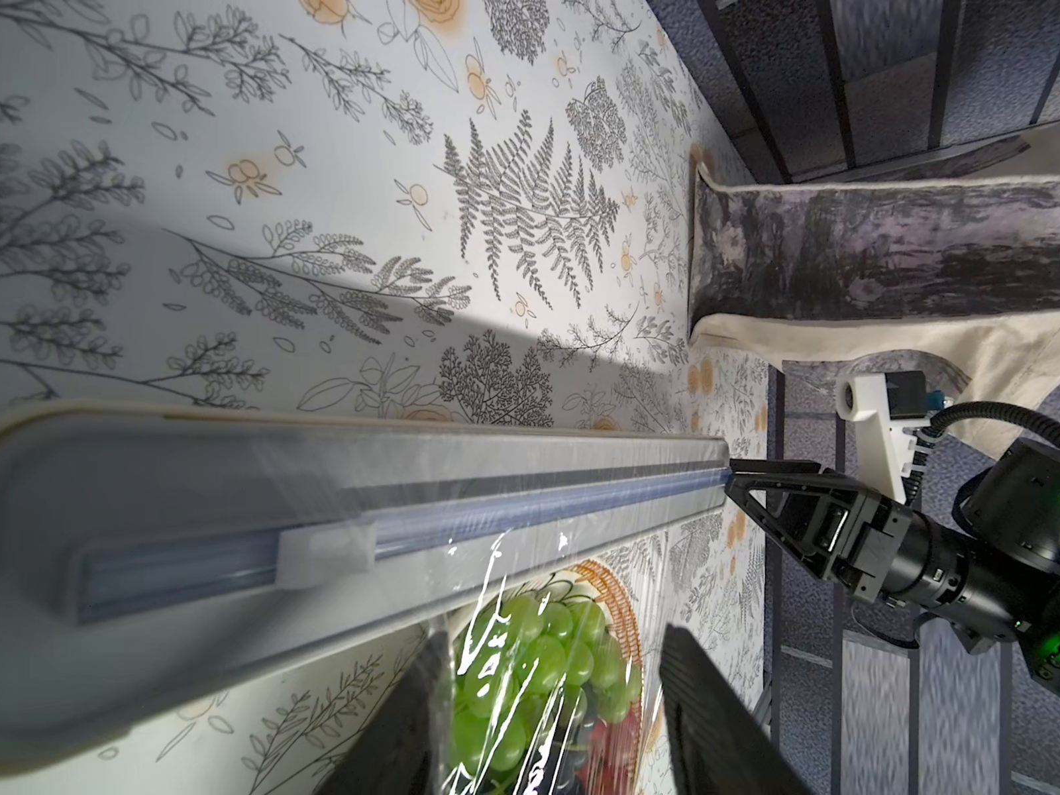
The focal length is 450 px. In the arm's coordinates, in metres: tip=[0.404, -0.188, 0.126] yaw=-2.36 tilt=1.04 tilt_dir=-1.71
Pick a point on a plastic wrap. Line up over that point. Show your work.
Plastic wrap: pixel (192, 603)
Spot straight below the gripper: (424, 602)
Error right in the picture ≈ -0.051 m
Error up in the picture ≈ 0.014 m
Picture right, in the arm's axes = (cos(yaw), sin(yaw)) = (cos(-2.36), sin(-2.36)) = (-0.710, -0.704)
Picture up, in the arm's axes = (-sin(yaw), cos(yaw)) = (0.704, -0.710)
Move = error right * picture right + error up * picture up = -0.051 * (-0.710, -0.704) + 0.014 * (0.704, -0.710) = (0.046, 0.026) m
Goal = tip + move = (0.404, -0.188) + (0.046, 0.026) = (0.450, -0.162) m
Length of the move = sqrt(0.046^2 + 0.026^2) = 0.053 m
Lined up to begin with (within 0.02 m)? 0.053 >= 0.02, so no
